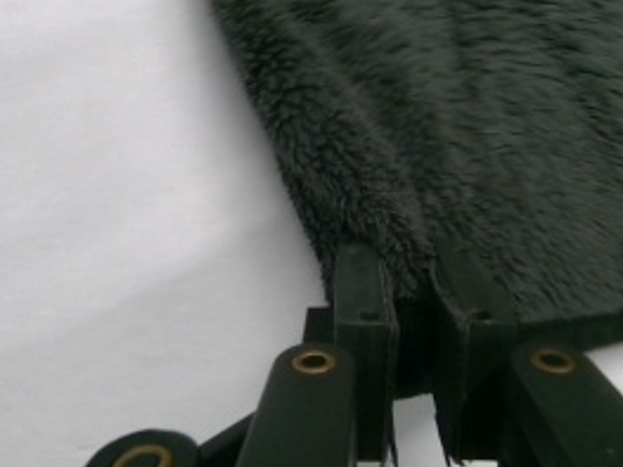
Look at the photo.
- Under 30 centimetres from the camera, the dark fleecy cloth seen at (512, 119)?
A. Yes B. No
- A
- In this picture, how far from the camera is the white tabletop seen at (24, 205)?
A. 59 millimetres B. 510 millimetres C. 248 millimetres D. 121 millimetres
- D
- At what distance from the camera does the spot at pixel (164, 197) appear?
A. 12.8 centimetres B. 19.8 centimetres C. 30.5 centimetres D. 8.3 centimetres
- A
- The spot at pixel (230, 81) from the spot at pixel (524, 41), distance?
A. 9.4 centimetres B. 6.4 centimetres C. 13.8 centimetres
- A
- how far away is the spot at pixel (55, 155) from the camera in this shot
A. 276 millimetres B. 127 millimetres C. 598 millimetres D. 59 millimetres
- B
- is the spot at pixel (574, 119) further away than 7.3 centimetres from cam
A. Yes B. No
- A
